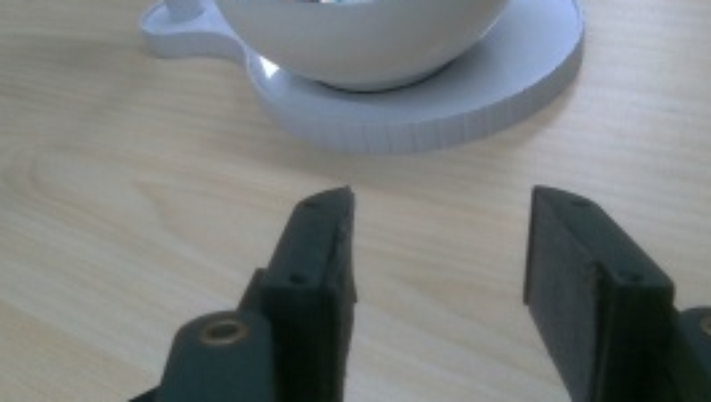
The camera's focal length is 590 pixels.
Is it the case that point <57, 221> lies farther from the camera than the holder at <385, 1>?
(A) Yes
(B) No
A
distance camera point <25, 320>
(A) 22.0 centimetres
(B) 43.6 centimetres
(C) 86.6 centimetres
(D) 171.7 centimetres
A
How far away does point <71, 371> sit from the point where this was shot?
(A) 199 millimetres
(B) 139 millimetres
A
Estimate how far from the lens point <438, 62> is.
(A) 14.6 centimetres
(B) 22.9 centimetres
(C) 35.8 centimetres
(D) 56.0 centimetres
B
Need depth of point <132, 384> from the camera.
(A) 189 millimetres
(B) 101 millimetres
A
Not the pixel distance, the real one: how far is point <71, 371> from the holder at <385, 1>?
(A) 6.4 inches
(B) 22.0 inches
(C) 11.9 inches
A
